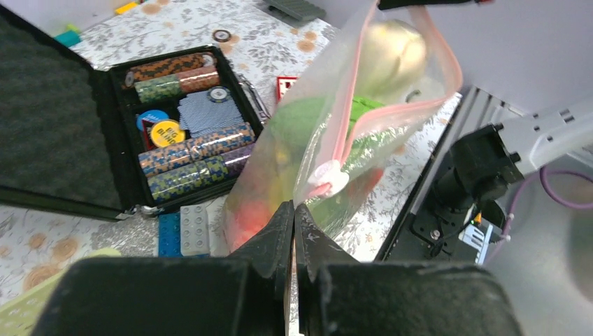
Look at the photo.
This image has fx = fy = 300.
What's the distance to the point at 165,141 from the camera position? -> 0.472 m.
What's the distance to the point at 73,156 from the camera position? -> 0.365 m.
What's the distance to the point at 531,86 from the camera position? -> 0.611 m.
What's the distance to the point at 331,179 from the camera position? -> 0.131 m.
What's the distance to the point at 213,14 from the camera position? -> 0.686 m.
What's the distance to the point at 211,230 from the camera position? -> 0.431 m.
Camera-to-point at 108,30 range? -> 0.615 m.
